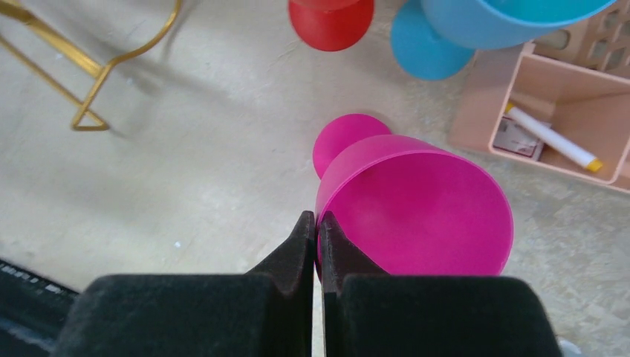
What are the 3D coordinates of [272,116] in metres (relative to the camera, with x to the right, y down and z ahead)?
(-0.045, -0.062, 0.299)

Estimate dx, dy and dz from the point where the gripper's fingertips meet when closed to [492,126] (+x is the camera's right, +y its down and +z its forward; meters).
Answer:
(0.113, -0.052, 0.058)

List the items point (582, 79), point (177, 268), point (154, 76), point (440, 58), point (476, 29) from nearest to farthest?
1. point (476, 29)
2. point (582, 79)
3. point (440, 58)
4. point (154, 76)
5. point (177, 268)

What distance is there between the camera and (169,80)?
0.986 ft

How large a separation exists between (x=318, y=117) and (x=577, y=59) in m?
0.224

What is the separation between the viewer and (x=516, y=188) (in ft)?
0.969

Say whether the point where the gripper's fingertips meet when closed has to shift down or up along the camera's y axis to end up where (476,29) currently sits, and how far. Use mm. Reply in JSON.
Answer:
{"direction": "up", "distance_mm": 86}

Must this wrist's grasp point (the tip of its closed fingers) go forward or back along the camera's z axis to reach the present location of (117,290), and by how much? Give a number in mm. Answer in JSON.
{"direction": "back", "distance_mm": 116}

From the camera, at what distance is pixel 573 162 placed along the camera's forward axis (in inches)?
9.15

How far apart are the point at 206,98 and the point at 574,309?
0.407 m

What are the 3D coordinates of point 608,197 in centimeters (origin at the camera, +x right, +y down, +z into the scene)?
(26.3, 1.3, 29.1)

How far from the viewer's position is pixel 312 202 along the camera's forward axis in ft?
1.015

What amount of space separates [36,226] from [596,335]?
0.576 metres

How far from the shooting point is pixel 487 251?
14.4 centimetres

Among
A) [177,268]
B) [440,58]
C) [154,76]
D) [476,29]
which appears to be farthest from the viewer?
[177,268]

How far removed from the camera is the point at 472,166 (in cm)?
13.2

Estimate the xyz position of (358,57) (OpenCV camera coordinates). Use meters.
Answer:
(0.033, -0.112, 0.287)

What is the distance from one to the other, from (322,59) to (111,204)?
253 millimetres

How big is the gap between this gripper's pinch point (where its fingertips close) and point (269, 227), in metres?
0.175

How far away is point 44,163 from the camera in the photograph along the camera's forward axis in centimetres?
32.1

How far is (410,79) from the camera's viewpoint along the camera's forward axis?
28.7cm

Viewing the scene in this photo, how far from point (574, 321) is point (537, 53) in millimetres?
256

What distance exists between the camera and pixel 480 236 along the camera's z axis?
147 millimetres

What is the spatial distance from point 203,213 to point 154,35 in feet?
0.564

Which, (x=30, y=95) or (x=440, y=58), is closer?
(x=440, y=58)

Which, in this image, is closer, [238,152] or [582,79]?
[582,79]
